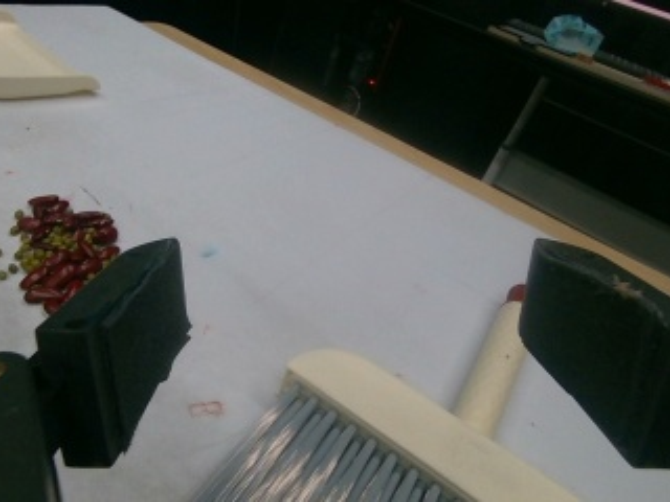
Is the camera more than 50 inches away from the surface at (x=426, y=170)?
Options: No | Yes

No

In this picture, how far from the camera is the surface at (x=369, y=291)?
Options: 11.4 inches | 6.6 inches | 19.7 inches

11.4 inches

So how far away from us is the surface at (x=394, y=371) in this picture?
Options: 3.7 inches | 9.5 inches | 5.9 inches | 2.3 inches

9.5 inches

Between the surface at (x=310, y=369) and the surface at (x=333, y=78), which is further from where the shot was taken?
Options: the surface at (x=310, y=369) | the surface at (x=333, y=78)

the surface at (x=333, y=78)

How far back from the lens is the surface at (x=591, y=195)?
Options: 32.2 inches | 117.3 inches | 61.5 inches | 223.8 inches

61.5 inches

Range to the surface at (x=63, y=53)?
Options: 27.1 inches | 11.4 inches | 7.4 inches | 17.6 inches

17.6 inches

